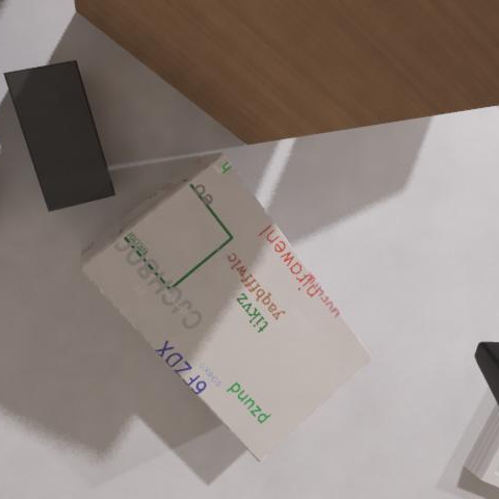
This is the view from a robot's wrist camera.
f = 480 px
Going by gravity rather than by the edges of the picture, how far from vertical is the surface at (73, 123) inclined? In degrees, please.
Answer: 90
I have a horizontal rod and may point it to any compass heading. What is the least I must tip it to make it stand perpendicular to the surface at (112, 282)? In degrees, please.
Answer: 90
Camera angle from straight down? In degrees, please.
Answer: 20
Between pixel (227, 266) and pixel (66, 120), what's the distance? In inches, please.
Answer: 3
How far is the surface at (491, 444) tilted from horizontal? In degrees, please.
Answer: 90
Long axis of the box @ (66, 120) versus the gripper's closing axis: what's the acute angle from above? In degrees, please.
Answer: 75
